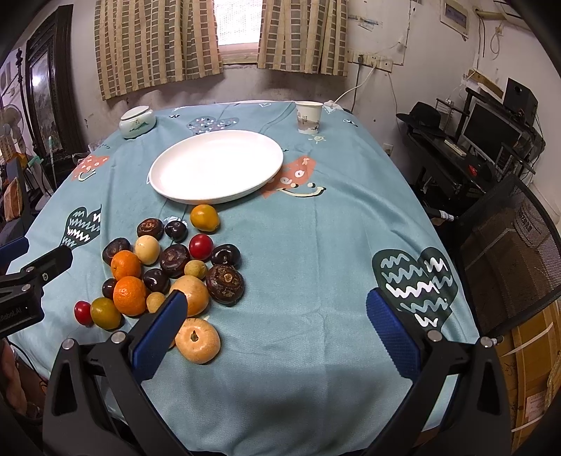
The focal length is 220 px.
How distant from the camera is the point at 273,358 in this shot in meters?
0.180

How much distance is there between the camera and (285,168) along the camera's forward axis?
1.331 feet

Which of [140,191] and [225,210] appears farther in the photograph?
[140,191]

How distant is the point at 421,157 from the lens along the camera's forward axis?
89.2 centimetres

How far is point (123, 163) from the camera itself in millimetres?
428

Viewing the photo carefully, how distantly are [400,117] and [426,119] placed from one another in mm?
171

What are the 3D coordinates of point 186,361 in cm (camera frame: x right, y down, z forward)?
(-9.0, 13.1, 16.9)

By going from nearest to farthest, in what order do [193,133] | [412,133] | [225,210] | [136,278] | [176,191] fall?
[136,278], [225,210], [176,191], [193,133], [412,133]

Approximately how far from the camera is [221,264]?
0.231 meters

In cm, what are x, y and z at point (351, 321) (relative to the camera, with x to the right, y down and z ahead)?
(7.9, 9.8, 20.5)

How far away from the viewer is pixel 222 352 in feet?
0.594

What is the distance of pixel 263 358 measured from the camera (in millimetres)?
179

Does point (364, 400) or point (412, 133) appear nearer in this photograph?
point (364, 400)

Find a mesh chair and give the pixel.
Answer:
[508, 253]

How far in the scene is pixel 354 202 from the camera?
0.326 metres

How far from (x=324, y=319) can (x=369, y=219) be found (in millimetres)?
171

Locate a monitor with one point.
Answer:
(491, 132)

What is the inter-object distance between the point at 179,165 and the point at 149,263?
9.53 inches

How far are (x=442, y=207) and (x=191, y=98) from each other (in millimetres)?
1513
